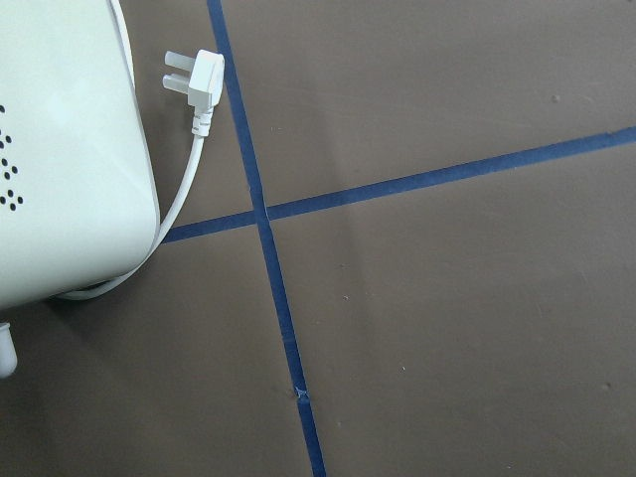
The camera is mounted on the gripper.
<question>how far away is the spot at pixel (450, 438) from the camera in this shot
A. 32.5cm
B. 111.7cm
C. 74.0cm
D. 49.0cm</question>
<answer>A</answer>
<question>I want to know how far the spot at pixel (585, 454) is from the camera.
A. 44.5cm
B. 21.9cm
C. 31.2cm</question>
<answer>C</answer>
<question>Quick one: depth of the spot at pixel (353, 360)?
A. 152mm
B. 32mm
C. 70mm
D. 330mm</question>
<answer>D</answer>
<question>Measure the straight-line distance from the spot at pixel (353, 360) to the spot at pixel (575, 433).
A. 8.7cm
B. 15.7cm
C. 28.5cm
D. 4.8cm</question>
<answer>B</answer>
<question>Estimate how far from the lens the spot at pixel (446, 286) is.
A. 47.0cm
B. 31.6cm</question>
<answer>B</answer>
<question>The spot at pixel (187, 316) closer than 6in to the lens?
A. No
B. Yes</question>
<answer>A</answer>
